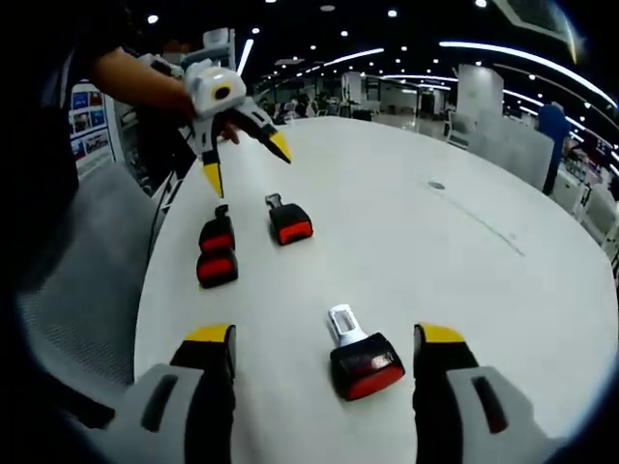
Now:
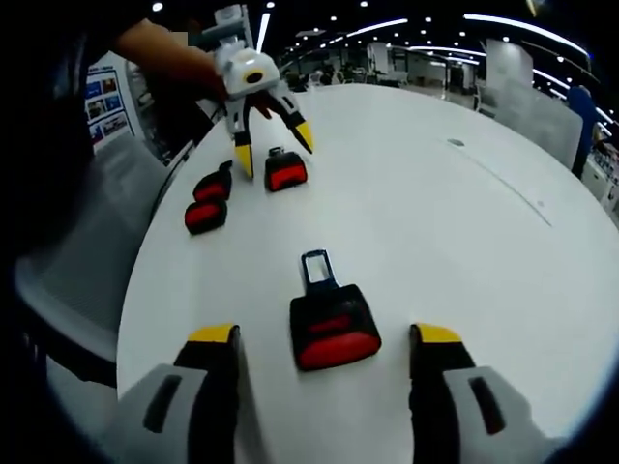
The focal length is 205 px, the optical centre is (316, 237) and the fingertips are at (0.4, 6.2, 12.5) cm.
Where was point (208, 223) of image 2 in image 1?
[222, 278]
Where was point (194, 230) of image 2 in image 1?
[207, 284]
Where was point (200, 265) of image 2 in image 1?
[221, 319]
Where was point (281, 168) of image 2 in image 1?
[289, 224]
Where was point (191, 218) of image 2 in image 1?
[205, 273]
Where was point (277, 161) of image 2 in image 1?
[283, 216]
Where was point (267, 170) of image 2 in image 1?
[274, 224]
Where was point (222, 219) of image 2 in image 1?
[235, 273]
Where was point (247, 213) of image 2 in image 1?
[259, 266]
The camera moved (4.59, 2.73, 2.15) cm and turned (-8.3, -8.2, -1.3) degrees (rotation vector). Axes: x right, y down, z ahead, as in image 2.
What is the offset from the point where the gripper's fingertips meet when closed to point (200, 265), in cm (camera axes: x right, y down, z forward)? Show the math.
In image 1: (221, 319)
Lens distortion: noticeable, but triangulation still works here
Corrected for the turn = (221, 319) rotated by (8.3, 8.2, 1.3) degrees = (257, 281)
Disparity in x = 257 − 200 = 57 px
Pixels from centre = 257 − 316 = -59 px
Depth = (focal length × move right − pixels from centre × move ahead) / disparity = (205 × 4.59 − (-59) × 2.15) / 57 = (940.95 − (-126.85)) / 57 = 1067.8 / 57 = 18.7 cm
Right of the camera ≈ -12.0 cm
Down from the camera ≈ 3.0 cm
From the fingertips = (right, down, depth) − fingertips = (-12.0, 3.0, 18.7) − (0.4, 6.2, 12.5) = (-12.4, -3.2, 6.2) cm
Between the fingers? no
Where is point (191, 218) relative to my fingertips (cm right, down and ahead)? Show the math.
In image 1: (205, 273)
Lens distortion: too large to triangulate
Estimated depth ≈ 20.1 cm
Right of the camera ≈ -14.1 cm
Down from the camera ≈ -2.1 cm
From the fingertips = (right, down, depth) − fingertips = (-14.1, -2.1, 20.1) − (0.4, 6.2, 12.5) = (-14.5, -8.3, 7.6) cm
Between the fingers? no
